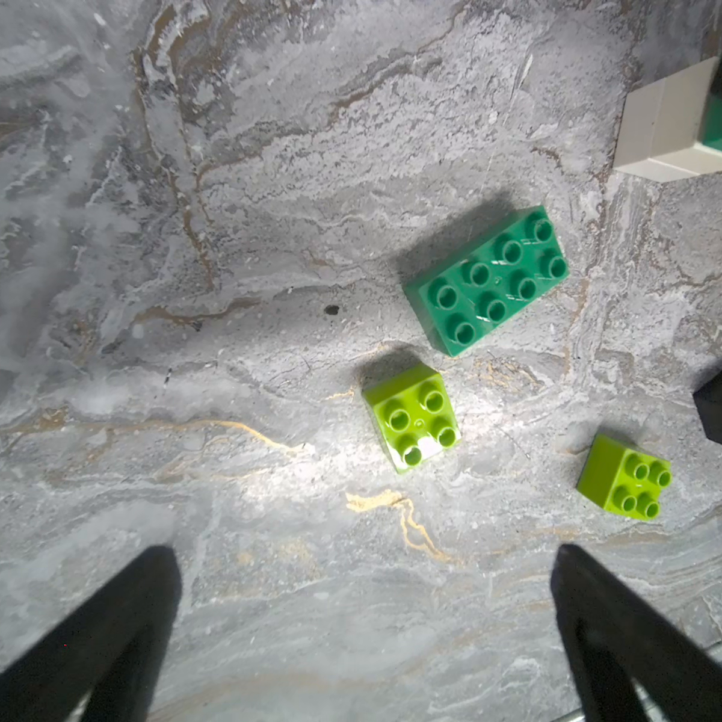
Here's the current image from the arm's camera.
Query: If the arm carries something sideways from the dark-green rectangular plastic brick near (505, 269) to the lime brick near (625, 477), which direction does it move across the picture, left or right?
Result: right
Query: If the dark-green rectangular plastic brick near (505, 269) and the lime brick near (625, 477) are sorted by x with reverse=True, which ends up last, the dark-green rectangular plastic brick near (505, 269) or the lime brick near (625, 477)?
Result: the dark-green rectangular plastic brick
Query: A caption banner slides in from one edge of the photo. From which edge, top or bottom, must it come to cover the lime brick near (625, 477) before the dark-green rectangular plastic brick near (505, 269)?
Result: bottom
